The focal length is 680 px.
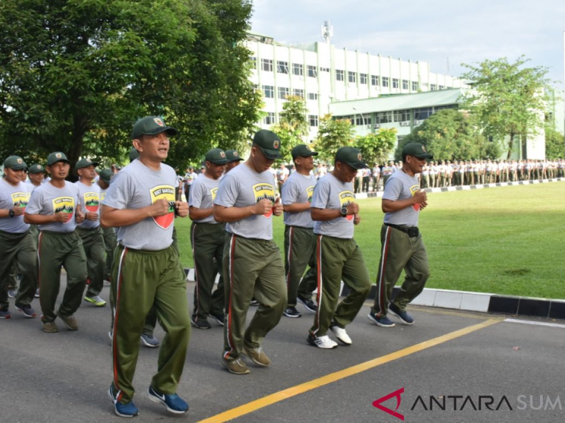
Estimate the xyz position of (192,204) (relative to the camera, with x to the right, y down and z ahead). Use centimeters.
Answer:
(-105, -8, 793)

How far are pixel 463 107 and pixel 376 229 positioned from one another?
47.7 m

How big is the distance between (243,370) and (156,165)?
1948mm

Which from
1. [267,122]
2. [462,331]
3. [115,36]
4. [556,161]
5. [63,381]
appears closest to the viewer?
[63,381]

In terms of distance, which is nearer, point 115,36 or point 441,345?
point 441,345

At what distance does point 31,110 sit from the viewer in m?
14.9

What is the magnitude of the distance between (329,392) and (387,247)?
2584 millimetres

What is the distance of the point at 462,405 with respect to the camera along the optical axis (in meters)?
4.74

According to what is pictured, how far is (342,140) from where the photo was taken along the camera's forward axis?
166 ft

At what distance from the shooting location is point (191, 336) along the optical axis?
7.25 meters

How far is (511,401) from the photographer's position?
4783 mm

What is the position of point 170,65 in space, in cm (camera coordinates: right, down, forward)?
(-284, -369, 1713)

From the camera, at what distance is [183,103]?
18.4 metres

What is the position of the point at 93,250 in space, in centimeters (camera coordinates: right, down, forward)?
(-253, 53, 908)

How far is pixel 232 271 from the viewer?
5778mm

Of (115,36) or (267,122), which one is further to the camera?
(267,122)

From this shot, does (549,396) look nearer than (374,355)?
Yes

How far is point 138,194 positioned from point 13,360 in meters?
2.70

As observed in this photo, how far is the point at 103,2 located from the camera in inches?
607

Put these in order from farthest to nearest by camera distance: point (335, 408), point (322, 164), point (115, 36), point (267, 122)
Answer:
point (267, 122) → point (322, 164) → point (115, 36) → point (335, 408)

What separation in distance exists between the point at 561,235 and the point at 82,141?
1263 cm

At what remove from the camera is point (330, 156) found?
5066cm

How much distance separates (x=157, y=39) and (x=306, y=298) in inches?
389
